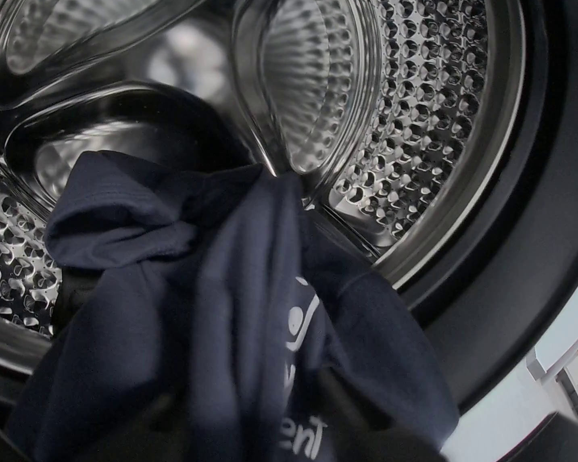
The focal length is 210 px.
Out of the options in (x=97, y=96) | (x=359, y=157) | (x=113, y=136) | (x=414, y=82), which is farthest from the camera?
(x=359, y=157)

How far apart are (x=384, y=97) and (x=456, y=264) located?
0.263 meters

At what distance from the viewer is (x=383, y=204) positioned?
10.66 inches

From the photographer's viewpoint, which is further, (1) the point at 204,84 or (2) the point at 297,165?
(2) the point at 297,165

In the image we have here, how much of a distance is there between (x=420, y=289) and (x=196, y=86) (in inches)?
9.82

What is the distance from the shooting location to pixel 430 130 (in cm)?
21.6

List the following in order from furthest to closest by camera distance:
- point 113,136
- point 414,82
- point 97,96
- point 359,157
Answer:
point 359,157 > point 414,82 > point 113,136 > point 97,96

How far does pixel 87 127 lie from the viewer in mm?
143

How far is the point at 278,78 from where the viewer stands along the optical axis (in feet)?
0.692

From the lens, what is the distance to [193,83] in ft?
0.558

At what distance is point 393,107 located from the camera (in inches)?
9.89

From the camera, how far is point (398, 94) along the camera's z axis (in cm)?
24.0

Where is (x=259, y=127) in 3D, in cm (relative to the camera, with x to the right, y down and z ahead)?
(-3.2, -12.1, 23.1)

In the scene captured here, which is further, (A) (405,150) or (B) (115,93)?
(A) (405,150)

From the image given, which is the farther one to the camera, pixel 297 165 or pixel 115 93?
pixel 297 165

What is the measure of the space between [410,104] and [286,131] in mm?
164

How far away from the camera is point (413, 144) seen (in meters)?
0.237

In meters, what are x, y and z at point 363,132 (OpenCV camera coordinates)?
(0.113, -0.149, 0.297)

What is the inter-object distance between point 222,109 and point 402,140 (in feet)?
0.725

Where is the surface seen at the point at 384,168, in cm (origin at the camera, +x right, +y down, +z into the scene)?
(13.1, -8.6, 27.2)

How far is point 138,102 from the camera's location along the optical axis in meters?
0.156

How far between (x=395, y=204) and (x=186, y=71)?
0.278 meters

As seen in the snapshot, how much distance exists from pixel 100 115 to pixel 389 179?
34.0 cm
